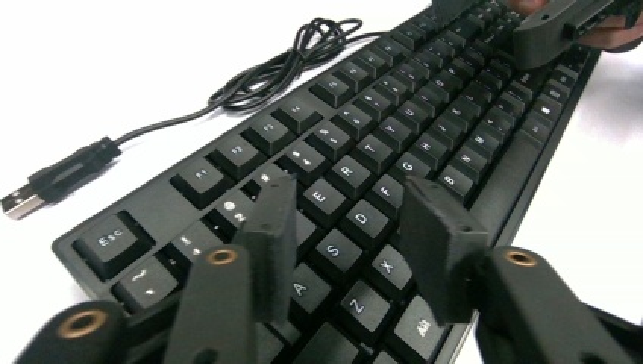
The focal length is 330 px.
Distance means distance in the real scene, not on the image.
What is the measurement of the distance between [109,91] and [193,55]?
0.179ft

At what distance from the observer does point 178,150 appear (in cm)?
16.2

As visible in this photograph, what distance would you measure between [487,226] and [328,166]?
73 mm

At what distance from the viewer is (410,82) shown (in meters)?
0.19

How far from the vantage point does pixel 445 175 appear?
0.512 ft

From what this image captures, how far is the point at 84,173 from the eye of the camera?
139 millimetres

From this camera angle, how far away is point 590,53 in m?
0.27

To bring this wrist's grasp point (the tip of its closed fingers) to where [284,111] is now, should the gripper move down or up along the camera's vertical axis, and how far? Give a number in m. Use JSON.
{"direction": "up", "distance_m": 0.042}

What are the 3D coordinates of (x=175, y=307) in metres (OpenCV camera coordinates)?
(-0.028, 0.024, 0.064)

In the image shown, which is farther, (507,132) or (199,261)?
(507,132)

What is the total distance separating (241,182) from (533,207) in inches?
6.06

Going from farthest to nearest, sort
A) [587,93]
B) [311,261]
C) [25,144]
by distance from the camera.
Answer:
[587,93]
[25,144]
[311,261]

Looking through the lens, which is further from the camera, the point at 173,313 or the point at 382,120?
the point at 382,120

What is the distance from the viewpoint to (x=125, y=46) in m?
0.20

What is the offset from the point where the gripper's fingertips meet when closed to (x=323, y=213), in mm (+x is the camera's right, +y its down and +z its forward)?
(-9, 5, 19)

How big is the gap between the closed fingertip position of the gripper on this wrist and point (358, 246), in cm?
2.6

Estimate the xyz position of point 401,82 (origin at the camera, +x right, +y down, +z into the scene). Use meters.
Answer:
(0.047, -0.058, 0.193)

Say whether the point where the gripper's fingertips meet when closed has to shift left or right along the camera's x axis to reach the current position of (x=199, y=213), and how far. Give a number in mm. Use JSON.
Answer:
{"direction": "left", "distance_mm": 56}

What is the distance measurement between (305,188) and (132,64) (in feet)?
0.45

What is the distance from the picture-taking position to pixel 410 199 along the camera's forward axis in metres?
0.09

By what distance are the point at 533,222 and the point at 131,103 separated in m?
0.22

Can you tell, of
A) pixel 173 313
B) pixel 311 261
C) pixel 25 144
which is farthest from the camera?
pixel 25 144

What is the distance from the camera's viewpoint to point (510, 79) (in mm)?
221

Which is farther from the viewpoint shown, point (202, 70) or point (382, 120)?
point (202, 70)

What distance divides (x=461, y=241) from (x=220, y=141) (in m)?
0.11

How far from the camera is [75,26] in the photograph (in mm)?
204

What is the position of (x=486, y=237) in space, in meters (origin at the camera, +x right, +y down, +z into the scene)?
(0.034, 0.012, 0.069)
